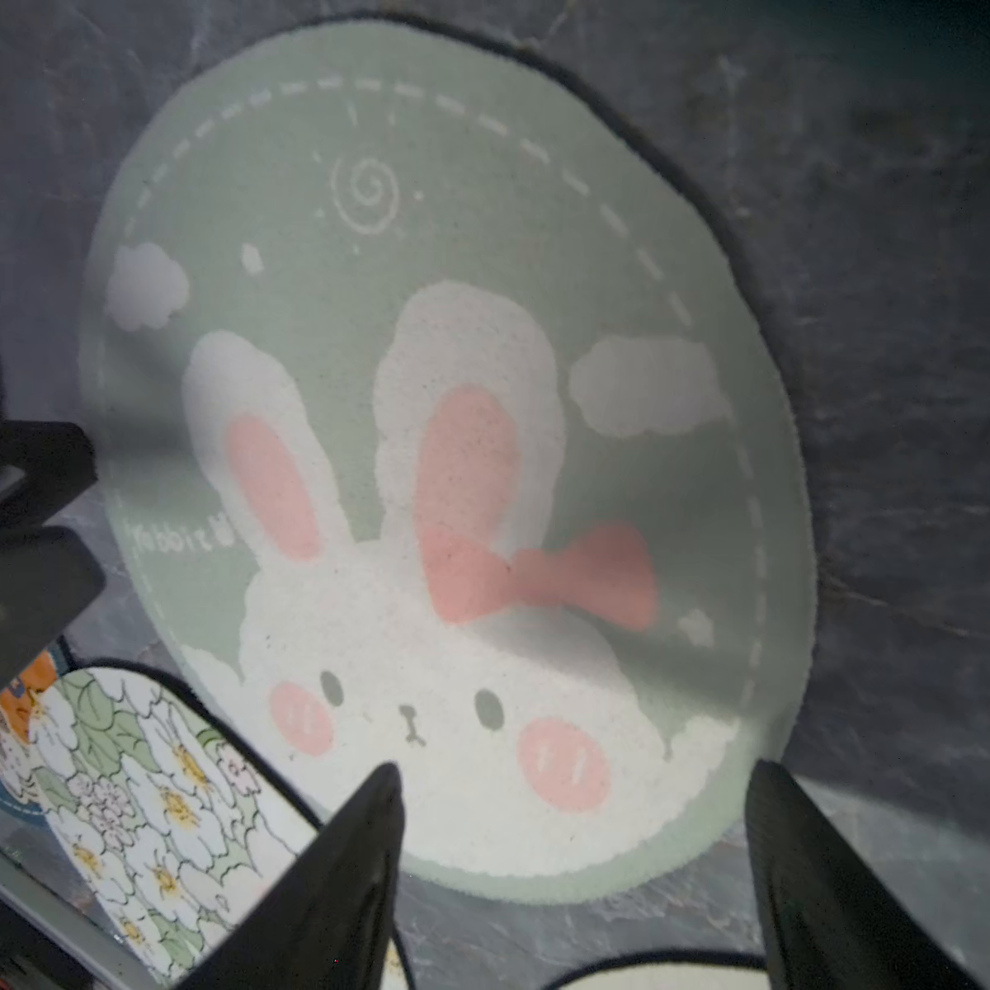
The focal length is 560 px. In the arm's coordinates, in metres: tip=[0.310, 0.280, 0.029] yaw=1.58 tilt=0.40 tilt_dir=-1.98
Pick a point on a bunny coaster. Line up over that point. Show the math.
Bunny coaster: at (440, 410)
Going straight down, the gripper lands at: (602, 733)
Error right in the picture ≈ -0.031 m
Error up in the picture ≈ 0.058 m
Picture right, in the arm's axes = (cos(yaw), sin(yaw)) = (cos(1.58), sin(1.58)) = (-0.009, 1.000)
Picture up, in the arm's axes = (-sin(yaw), cos(yaw)) = (-1.000, -0.009)
Move = error right × picture right + error up × picture up = -0.031 × (-0.009, 1.000) + 0.058 × (-1.000, -0.009) = (-0.058, -0.032) m
New position = tip + move = (0.310, 0.280) + (-0.058, -0.032) = (0.252, 0.248) m
Length of the move = √((-0.058)² + (-0.032)²) = 0.066 m
Lined up to begin with (within 0.02 m)? 0.066 ≥ 0.02, so no
